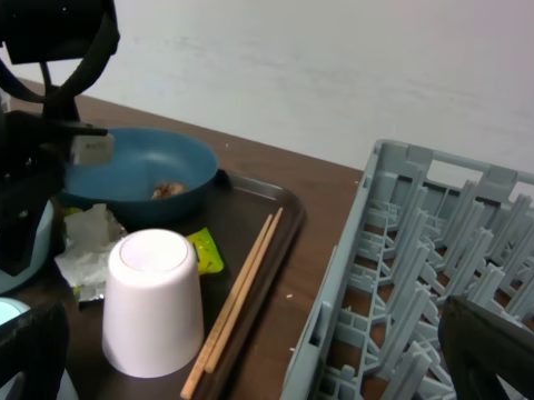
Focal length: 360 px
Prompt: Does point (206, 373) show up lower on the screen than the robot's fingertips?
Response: yes

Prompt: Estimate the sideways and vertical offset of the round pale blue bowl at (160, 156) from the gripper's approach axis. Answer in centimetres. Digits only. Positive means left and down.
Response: [13.6, 8.2]

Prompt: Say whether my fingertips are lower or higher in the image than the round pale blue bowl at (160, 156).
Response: lower

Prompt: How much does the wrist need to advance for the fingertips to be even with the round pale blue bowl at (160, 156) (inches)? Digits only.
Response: 15.9

